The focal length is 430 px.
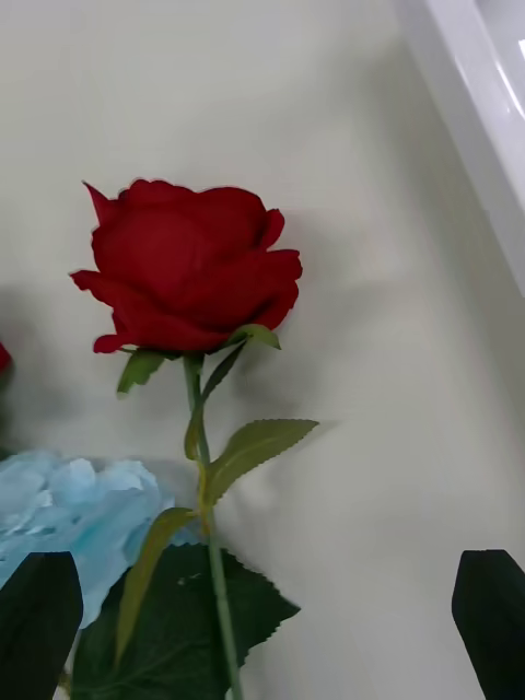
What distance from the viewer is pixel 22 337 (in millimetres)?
241

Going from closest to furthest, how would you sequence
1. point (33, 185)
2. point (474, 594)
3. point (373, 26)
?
point (474, 594), point (373, 26), point (33, 185)

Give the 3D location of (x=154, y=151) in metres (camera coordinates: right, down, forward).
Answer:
(-0.050, -0.098, 0.209)

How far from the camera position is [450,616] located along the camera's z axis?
186 millimetres

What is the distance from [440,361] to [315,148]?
106 mm

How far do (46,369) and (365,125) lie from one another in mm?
203

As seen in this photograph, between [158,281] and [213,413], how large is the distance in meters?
0.09

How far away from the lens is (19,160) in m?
0.23

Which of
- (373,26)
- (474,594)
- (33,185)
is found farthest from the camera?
(33,185)

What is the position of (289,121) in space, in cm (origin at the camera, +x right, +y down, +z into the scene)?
(1.4, -10.2, 18.9)

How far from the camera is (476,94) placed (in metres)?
0.13

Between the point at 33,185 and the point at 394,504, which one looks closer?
the point at 394,504

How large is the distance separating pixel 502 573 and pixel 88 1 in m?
0.29

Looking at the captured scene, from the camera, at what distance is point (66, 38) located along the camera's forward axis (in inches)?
8.57

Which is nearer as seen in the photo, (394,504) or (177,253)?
(177,253)

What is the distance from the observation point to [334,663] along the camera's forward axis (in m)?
0.20

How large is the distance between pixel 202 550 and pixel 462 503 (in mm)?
117

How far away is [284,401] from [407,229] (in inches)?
3.63

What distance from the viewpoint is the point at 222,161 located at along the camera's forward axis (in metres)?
0.20

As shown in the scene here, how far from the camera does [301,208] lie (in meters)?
0.19

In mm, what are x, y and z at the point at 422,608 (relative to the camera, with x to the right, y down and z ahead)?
(74, 115, 189)

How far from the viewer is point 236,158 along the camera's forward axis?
19.7 cm

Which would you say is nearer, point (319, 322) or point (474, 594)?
point (474, 594)
